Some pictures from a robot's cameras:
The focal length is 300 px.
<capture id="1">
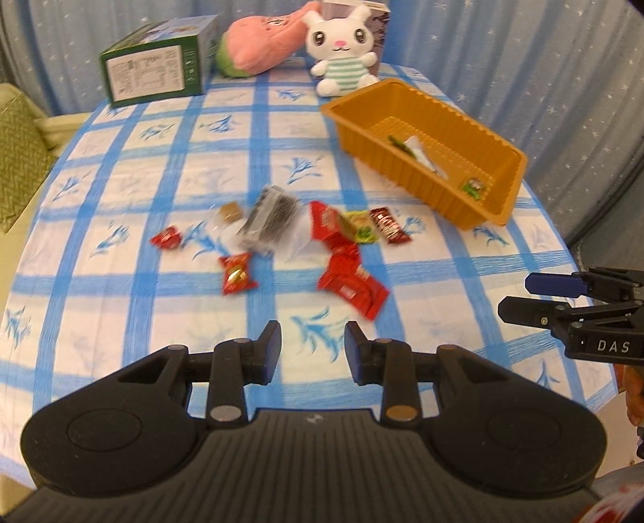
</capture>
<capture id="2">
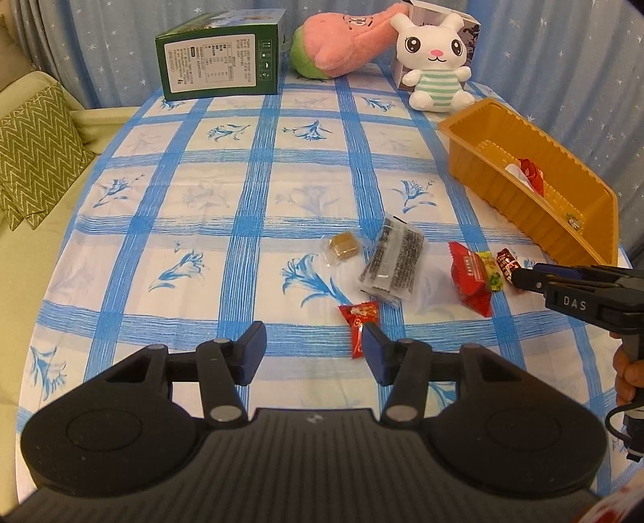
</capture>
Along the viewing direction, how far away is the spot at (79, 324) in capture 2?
8in.
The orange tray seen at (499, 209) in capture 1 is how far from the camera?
12in.
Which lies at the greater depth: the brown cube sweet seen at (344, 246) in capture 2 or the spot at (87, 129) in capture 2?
The spot at (87, 129) in capture 2.
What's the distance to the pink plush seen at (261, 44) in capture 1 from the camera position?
18in.
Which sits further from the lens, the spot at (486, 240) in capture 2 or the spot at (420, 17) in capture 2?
The spot at (420, 17) in capture 2.
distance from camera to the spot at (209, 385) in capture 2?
3in.
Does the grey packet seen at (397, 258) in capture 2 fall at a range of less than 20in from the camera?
Yep.
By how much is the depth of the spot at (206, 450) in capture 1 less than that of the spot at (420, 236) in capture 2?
9in.
